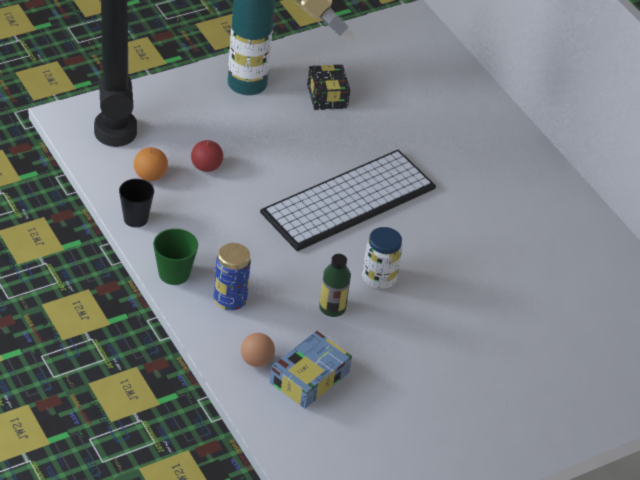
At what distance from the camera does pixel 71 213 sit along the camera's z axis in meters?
5.04

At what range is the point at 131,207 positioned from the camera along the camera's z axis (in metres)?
3.66

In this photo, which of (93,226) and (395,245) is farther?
(93,226)

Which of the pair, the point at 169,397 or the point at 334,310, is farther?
the point at 169,397

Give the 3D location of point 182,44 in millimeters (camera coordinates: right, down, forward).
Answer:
(-416, -591, 5594)

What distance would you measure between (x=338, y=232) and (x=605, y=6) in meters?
0.70

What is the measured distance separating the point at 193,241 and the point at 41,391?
45.47 inches

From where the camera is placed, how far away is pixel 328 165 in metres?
3.89

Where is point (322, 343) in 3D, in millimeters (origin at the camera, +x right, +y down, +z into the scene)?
(5, 194, 3473)

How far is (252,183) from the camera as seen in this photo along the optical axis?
3.83m

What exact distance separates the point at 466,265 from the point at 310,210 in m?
0.34

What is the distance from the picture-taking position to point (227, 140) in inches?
154.34

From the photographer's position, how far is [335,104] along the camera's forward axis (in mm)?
4012

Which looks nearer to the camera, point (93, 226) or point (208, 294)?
point (208, 294)

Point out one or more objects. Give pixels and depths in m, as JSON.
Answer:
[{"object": "bottle", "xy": [335, 287], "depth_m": 3.531}, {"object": "jar", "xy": [382, 257], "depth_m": 3.585}]

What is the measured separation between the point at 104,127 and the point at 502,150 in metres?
0.85

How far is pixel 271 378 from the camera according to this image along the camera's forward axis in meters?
3.44

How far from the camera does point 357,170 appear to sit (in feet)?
12.69
